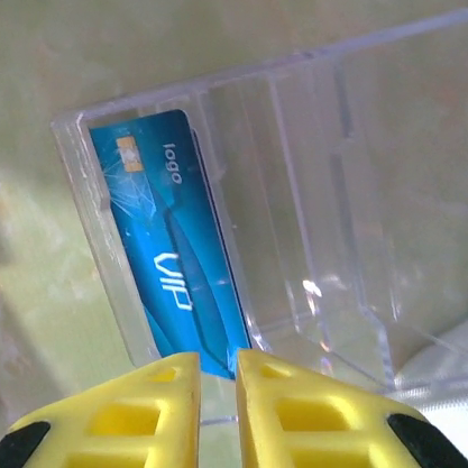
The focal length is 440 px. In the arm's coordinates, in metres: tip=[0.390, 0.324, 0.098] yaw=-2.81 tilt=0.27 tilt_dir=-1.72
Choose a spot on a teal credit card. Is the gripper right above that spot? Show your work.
Teal credit card: at (148, 155)
Where the gripper would land: (199, 292)
Gap right in the image: about -0.014 m
Gap up in the image: about 0.043 m
Image right, in the arm's axes = (cos(yaw), sin(yaw)) = (cos(-2.81), sin(-2.81)) = (-0.946, -0.326)
Image up, in the arm's axes = (-sin(yaw), cos(yaw)) = (0.326, -0.946)
Move = gap right * image right + gap up * image up = -0.014 * (-0.946, -0.326) + 0.043 * (0.326, -0.946) = (0.027, -0.036) m
New position = tip + move = (0.390, 0.324) + (0.027, -0.036) = (0.417, 0.288) m
Distance to move = sqrt(0.027^2 + (-0.036)^2) = 0.045 m
Lined up (within 0.02 m)? 0.045 >= 0.02, so no
